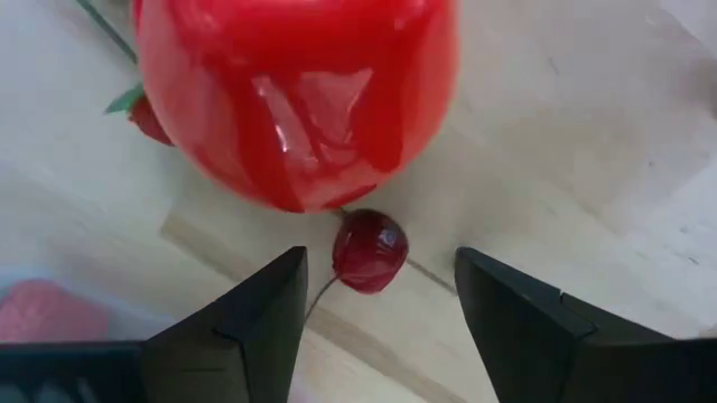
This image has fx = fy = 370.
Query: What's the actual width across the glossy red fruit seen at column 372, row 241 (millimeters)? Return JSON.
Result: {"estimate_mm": 19}
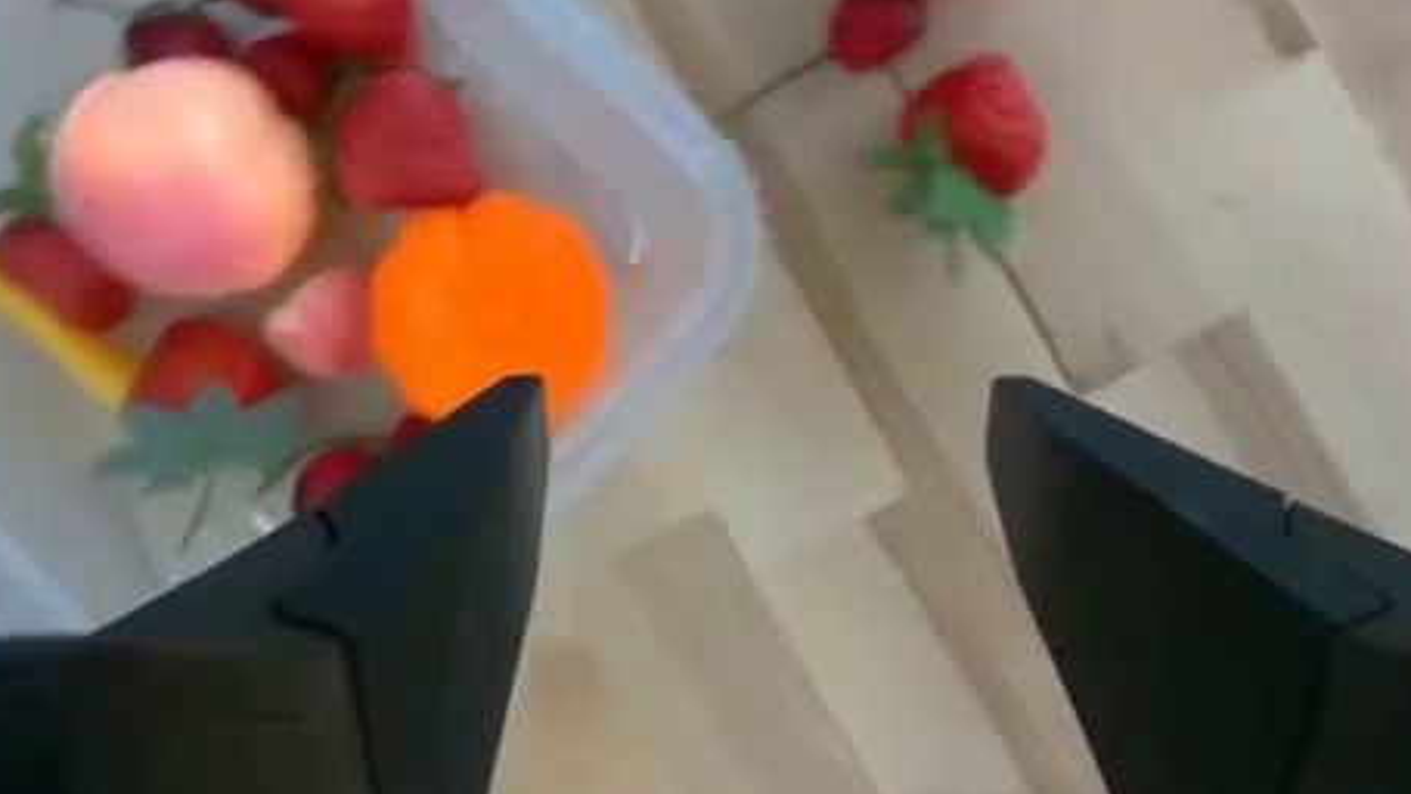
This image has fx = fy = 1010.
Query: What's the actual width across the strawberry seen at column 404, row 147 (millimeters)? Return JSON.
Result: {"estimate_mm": 30}
